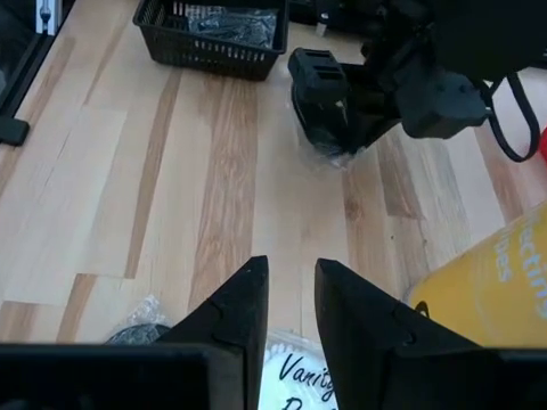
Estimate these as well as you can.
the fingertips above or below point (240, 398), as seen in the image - Above.
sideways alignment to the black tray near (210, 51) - Left: 0.060 meters.
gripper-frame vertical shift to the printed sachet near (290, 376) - Down: 0.139 meters.
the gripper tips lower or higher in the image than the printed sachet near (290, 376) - Higher.
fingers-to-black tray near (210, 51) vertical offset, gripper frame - Up: 0.072 meters.
